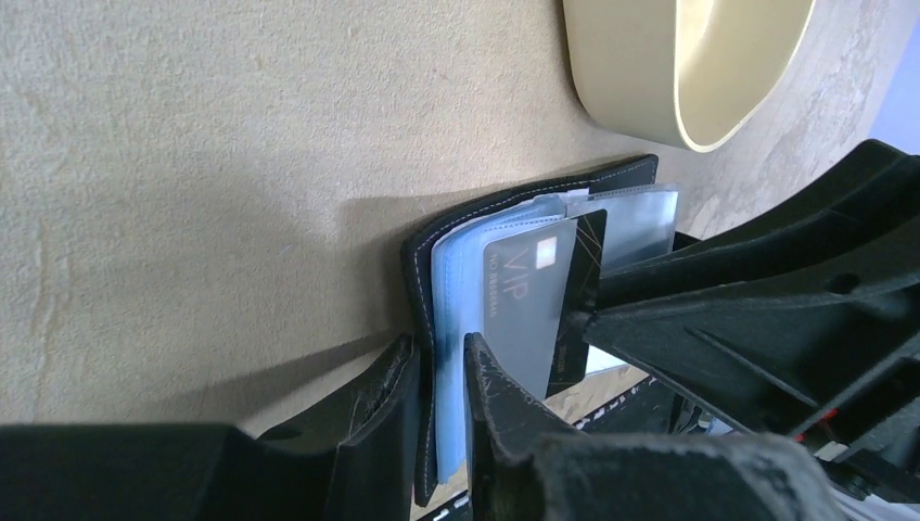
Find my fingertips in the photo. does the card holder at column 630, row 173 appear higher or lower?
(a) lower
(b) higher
(b)
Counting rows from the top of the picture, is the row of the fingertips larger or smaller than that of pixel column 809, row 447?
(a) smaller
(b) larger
(a)
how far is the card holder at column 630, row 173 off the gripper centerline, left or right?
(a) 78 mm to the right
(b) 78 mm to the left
(a)
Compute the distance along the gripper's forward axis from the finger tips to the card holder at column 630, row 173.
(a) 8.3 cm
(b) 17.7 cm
(a)
